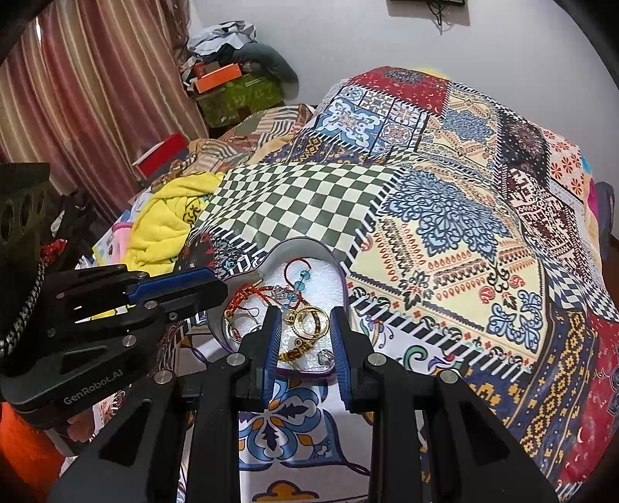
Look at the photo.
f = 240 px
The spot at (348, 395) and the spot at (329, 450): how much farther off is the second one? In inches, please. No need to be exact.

2

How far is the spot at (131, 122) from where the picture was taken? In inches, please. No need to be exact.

45

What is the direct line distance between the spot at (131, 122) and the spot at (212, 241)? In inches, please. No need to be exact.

67

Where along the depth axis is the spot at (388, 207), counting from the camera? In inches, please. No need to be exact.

8

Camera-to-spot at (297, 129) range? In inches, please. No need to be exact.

33

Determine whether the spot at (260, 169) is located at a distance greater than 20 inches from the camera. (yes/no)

No.

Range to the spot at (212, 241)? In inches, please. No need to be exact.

9

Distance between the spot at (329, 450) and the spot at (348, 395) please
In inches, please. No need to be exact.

4

